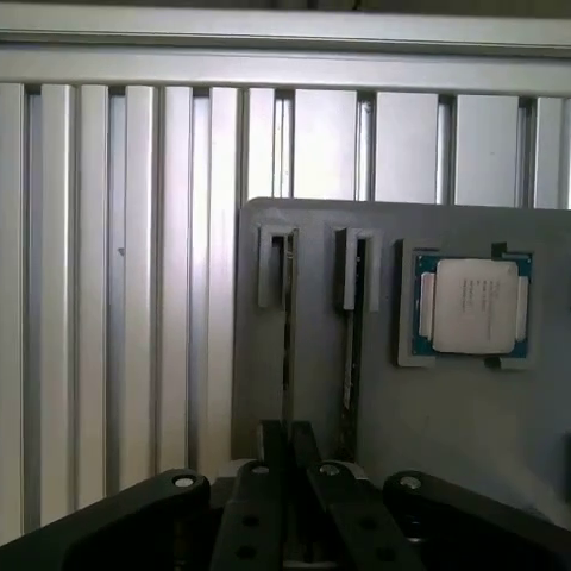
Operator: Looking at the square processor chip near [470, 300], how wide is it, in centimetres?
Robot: 5.0
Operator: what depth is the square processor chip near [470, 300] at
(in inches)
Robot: 8.1
